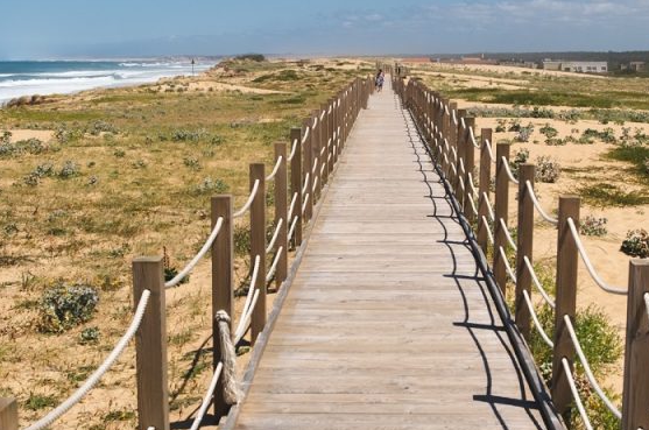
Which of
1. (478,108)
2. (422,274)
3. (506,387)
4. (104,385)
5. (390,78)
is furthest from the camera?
(390,78)

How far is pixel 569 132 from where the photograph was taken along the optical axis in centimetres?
2606

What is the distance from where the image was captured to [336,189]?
43.4 ft

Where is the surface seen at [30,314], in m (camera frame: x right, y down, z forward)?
(-2.71, 0.92, 8.10)

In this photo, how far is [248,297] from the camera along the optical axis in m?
6.07

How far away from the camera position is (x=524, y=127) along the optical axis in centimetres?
2548

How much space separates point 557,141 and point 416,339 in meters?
17.2

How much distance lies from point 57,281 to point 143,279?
6116 millimetres

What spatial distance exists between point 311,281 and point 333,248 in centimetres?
140

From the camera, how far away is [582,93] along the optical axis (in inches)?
2200

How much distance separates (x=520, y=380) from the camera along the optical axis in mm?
5446

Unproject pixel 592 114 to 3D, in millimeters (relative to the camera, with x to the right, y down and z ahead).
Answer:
(10636, -3981, 33971)

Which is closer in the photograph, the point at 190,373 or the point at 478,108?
the point at 190,373

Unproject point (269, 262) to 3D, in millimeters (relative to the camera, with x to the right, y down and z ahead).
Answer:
(-612, 536, 9691)

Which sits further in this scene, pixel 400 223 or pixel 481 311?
pixel 400 223

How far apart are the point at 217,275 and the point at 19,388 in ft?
7.38

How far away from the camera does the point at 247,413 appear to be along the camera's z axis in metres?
4.96

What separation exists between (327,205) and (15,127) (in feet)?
68.9

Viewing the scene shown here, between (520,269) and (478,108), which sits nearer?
(520,269)

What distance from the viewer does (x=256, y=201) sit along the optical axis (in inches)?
241

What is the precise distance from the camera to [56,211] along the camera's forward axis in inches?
519

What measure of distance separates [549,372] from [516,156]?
13759mm

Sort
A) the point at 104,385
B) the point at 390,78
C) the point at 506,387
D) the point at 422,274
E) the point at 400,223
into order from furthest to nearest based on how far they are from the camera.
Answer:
the point at 390,78 > the point at 400,223 > the point at 422,274 > the point at 104,385 > the point at 506,387
